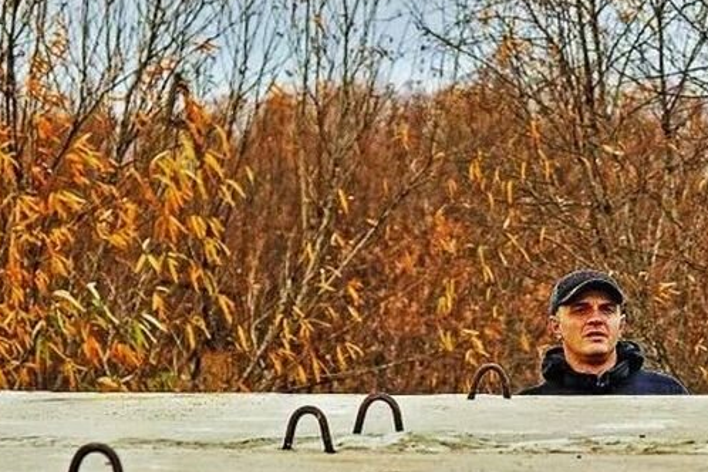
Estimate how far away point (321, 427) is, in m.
7.85
